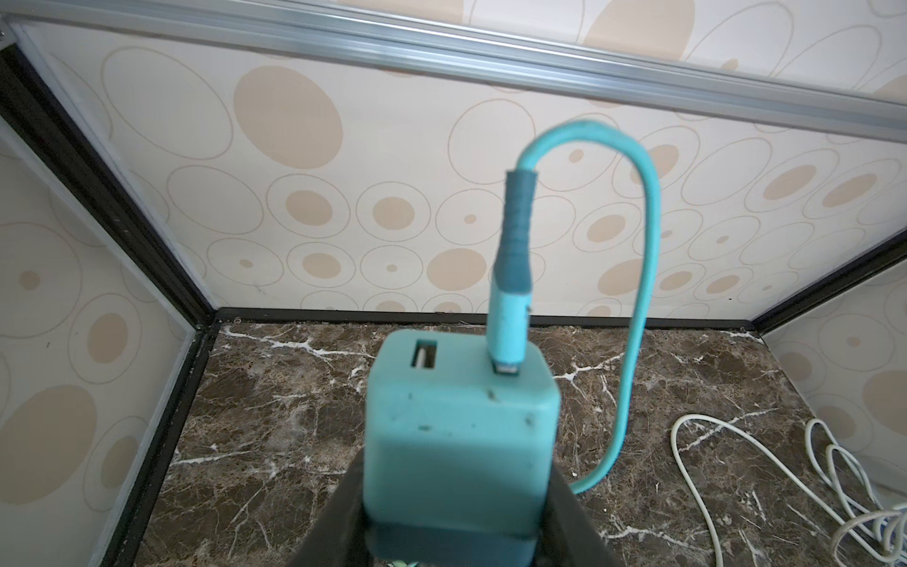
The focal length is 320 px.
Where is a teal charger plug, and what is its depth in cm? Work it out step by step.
Position in the image: (461, 424)
Edge pixels: (365, 441), (551, 457)
Apparent span = √((551 - 365)² + (457 - 441)²) = 187 px
Actual span ≈ 3.8 cm
Distance from the camera = focal length × actual span / apparent span = 320 × 3.8 / 187 = 6.5 cm
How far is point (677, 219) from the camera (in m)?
0.499
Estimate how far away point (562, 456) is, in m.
0.500
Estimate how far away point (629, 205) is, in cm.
47.3
